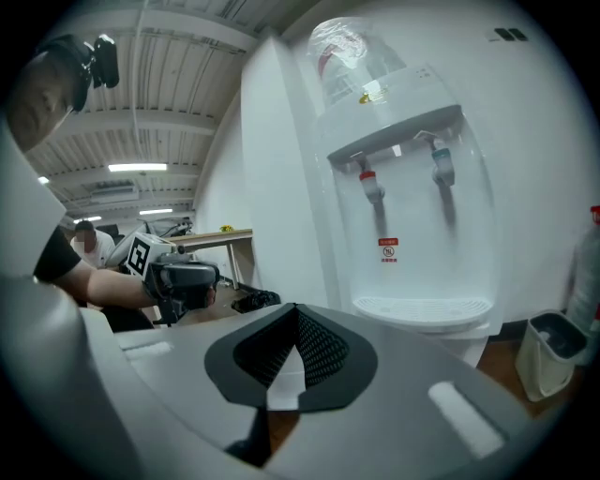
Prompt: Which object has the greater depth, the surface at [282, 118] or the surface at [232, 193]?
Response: surface at [232, 193]

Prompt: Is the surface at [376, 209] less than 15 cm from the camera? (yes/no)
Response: No.

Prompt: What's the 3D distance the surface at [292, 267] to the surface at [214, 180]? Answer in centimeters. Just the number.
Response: 261.7

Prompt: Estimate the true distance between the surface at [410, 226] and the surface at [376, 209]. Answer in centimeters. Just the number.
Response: 6.8

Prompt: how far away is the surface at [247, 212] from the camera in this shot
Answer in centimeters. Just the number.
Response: 147.3

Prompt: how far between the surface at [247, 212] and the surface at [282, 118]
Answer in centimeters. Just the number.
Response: 104.9

